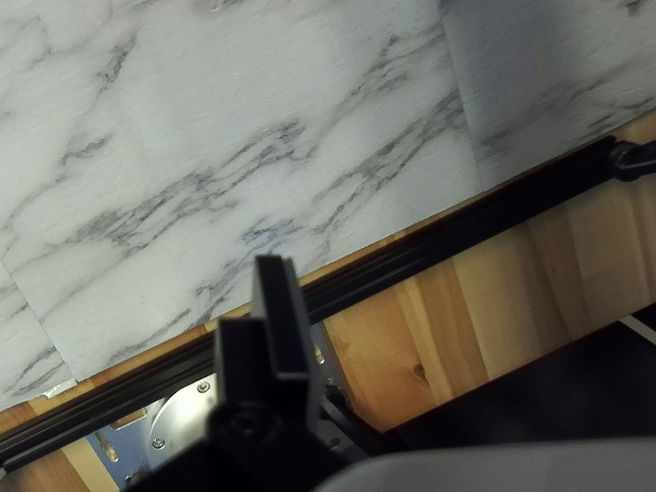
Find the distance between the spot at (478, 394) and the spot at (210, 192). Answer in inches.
about 11.6 in
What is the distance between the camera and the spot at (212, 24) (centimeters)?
about 44.4 cm
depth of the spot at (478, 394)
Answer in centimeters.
about 64.8 cm
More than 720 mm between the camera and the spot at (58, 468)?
no
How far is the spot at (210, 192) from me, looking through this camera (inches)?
about 19.1 in
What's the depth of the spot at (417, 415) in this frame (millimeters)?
about 633 mm
